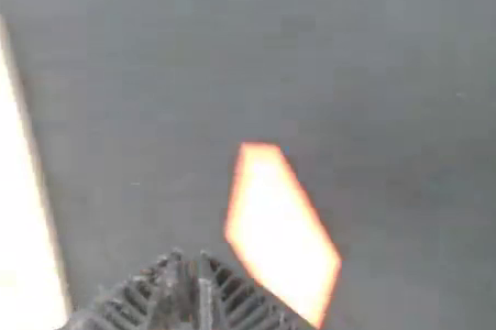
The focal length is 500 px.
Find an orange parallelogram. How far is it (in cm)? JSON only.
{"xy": [282, 232], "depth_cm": 19.1}
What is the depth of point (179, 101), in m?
0.184
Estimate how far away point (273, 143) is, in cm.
18.6
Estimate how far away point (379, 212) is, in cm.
19.1
